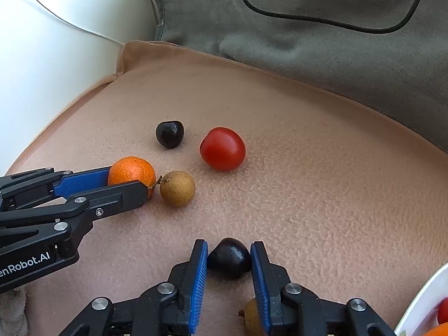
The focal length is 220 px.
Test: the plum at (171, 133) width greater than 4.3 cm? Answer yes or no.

no

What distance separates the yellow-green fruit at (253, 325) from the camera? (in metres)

Somewhere near 0.094 m.

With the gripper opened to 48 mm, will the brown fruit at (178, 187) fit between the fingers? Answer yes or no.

yes

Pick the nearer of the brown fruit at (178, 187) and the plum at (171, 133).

I'd say the brown fruit.

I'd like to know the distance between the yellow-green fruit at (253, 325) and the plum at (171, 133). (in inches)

Close to 6.1 in.

